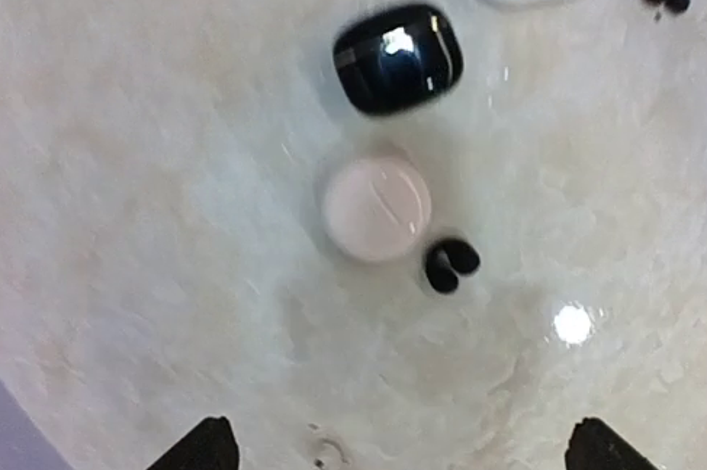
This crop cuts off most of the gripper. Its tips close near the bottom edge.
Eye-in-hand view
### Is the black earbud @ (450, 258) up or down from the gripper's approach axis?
Down

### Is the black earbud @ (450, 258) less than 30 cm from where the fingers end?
Yes

